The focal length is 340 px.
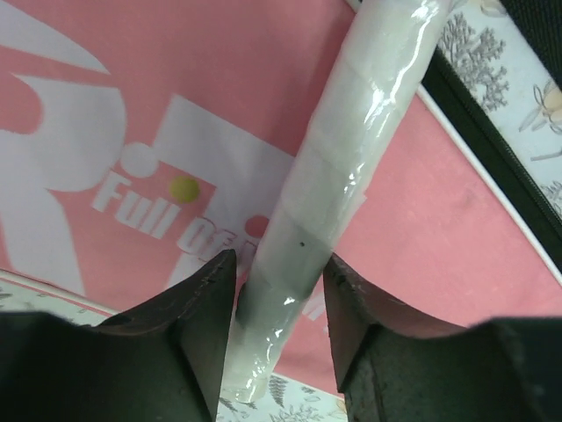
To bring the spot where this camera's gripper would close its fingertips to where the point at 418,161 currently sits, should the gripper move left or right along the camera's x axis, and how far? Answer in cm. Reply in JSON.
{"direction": "right", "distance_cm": 5.4}

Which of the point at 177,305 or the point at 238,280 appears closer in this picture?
the point at 177,305

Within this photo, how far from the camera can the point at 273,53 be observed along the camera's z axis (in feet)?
0.366

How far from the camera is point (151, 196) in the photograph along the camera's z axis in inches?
5.20

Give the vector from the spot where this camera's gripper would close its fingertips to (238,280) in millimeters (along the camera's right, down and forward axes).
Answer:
(-18, 11, 6)

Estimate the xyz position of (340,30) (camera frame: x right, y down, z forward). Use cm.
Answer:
(1.9, -6.0, 11.0)

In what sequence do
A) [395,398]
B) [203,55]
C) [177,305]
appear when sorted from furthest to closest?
[203,55]
[177,305]
[395,398]

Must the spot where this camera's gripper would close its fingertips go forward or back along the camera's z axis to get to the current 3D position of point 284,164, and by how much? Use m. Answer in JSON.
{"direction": "back", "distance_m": 0.018}

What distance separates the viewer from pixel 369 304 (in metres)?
0.087

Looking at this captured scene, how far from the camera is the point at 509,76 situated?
0.128m

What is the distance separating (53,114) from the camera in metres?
0.116

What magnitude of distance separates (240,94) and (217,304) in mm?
70

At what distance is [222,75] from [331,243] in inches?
2.73

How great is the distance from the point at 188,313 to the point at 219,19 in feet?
0.289

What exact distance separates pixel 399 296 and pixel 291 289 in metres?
0.060

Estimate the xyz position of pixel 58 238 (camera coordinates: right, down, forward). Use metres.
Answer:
(-0.091, 0.010, 0.138)

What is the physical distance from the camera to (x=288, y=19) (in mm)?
107

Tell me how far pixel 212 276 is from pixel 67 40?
0.087m

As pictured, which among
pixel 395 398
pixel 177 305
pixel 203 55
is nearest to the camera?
pixel 395 398

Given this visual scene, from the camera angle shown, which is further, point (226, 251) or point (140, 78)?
point (226, 251)

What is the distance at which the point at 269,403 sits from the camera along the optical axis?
0.711ft

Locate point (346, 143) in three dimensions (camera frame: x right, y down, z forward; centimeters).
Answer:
(2.0, -2.2, 10.8)

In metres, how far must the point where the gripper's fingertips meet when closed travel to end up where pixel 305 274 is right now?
0.026

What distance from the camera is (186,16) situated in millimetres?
105

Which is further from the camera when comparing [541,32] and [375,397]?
[541,32]

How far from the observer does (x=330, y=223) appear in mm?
119

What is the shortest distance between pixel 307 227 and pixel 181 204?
0.171 feet
